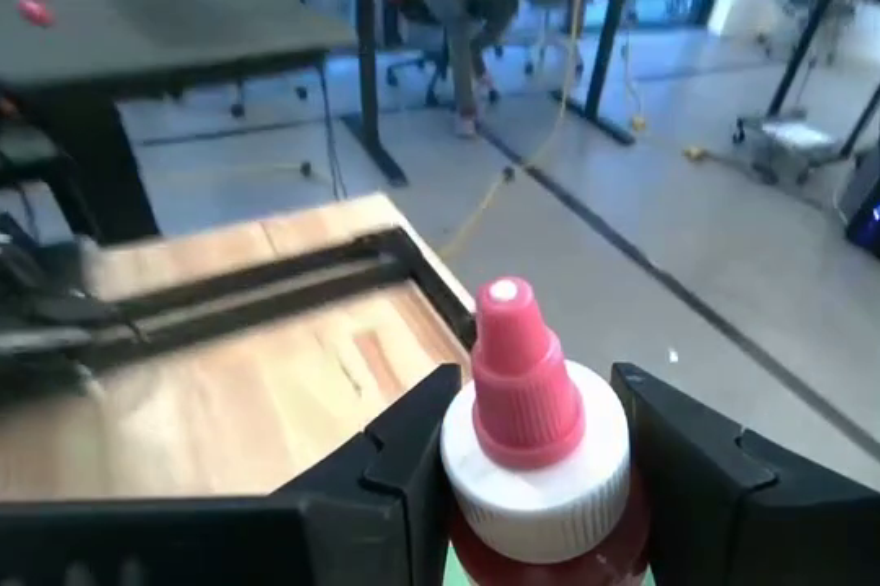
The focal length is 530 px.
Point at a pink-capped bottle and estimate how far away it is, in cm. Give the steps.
Location: (550, 528)
Endpoints: (442, 431), (628, 431)
Size in the image = 628 - 442 = 186 px
Physical size ≈ 2.7 cm
Distance = focal length × physical size / size in the image = 530 × 2.7 / 186 = 7.7 cm
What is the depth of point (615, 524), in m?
0.08
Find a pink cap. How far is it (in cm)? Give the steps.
Location: (527, 415)
Endpoints: (475, 381), (565, 363)
Size in the image = √((565 - 475)² + (381 - 363)²) = 92 px
Physical size ≈ 1.2 cm
Distance = focal length × physical size / size in the image = 530 × 1.2 / 92 = 6.9 cm
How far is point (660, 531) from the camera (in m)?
0.08
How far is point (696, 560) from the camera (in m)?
0.07
